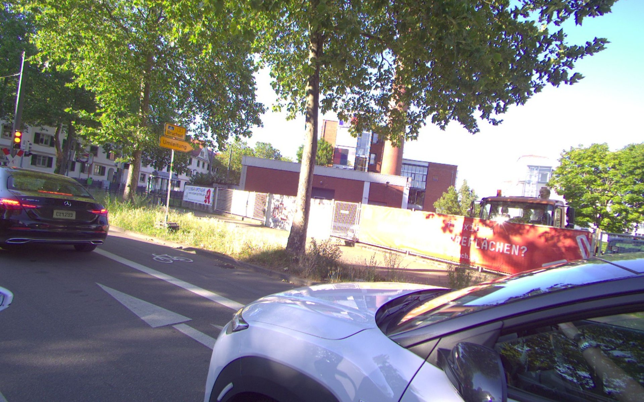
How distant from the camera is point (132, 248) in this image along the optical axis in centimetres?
797

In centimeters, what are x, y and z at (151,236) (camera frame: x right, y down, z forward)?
(-520, 76, 1003)

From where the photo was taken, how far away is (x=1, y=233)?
5.03 metres

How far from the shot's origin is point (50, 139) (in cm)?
4831

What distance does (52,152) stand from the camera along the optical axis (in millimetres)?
48725

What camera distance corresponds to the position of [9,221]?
504cm

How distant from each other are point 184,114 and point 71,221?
14245mm

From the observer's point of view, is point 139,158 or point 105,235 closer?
point 105,235

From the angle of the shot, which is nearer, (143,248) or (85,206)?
(85,206)

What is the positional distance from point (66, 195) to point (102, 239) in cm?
95

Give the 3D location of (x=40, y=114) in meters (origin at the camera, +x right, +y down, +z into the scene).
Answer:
(-23.72, -7.75, 27.72)

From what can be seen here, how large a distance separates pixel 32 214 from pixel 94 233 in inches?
39.2

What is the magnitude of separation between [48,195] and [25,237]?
29.6 inches

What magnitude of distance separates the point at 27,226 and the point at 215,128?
46.5ft

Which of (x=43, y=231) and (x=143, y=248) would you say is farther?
(x=143, y=248)

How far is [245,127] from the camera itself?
19.9 m

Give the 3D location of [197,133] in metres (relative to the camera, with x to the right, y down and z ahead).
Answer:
(-7.53, -4.37, 19.70)

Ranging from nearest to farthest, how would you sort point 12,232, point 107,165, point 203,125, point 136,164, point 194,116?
point 12,232 → point 136,164 → point 194,116 → point 203,125 → point 107,165

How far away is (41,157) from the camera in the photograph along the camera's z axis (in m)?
47.7

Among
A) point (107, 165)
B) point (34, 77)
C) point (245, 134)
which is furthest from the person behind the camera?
point (107, 165)

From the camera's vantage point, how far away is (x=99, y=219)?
6.03 m

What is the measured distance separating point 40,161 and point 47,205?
56196 millimetres

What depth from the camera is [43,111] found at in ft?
87.8
